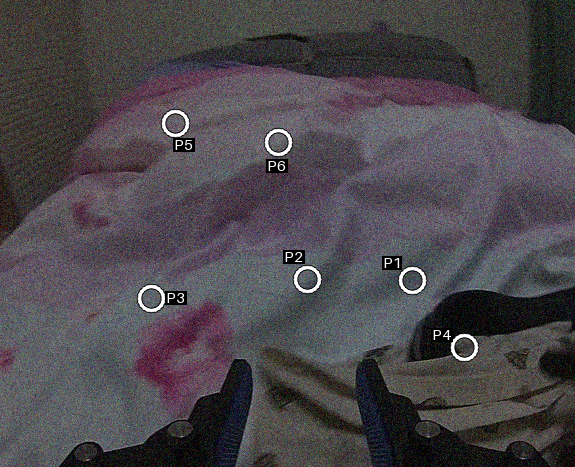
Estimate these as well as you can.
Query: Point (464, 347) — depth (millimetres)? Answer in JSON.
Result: {"estimate_mm": 177}
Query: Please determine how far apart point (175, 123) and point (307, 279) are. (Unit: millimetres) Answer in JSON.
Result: {"estimate_mm": 358}
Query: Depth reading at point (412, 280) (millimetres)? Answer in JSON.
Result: {"estimate_mm": 225}
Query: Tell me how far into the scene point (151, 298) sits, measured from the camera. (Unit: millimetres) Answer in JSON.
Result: {"estimate_mm": 215}
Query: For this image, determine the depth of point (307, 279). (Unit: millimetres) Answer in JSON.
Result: {"estimate_mm": 213}
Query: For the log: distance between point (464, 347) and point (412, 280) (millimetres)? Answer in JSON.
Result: {"estimate_mm": 64}
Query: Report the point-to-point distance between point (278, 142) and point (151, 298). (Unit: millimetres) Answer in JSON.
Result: {"estimate_mm": 167}
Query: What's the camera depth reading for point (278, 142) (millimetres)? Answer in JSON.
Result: {"estimate_mm": 283}
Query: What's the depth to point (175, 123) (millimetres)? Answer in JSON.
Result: {"estimate_mm": 452}
